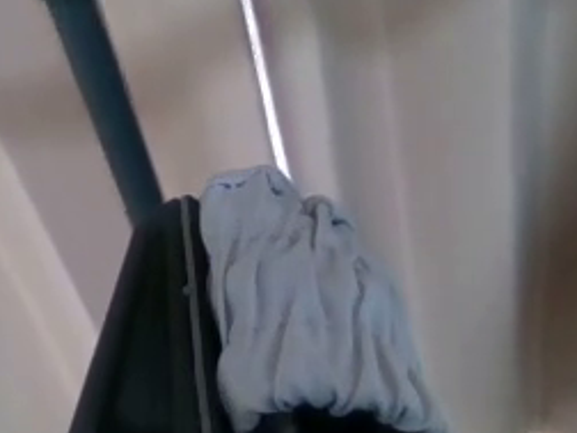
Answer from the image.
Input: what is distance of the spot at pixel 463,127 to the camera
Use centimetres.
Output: 63.3 centimeters
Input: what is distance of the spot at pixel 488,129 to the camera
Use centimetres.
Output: 63.9 centimeters
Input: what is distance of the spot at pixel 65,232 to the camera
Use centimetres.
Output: 60.5 centimeters
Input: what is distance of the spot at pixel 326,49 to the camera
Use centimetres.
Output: 55.3 centimeters
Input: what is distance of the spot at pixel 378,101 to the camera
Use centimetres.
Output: 59.5 centimeters
